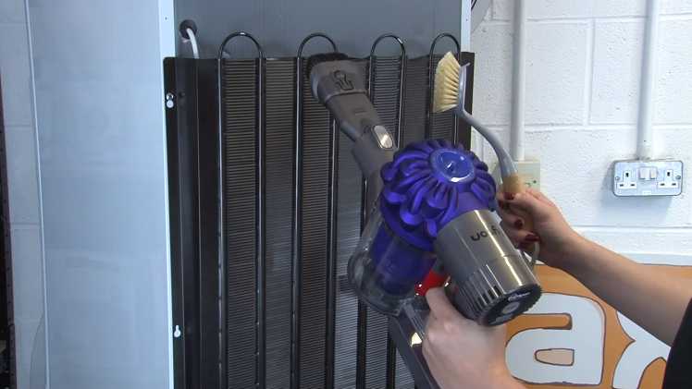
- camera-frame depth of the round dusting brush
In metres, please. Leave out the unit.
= 1.046
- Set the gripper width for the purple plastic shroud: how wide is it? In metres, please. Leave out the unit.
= 0.126
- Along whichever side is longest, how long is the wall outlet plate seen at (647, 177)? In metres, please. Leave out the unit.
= 0.138
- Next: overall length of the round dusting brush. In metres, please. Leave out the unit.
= 0.299
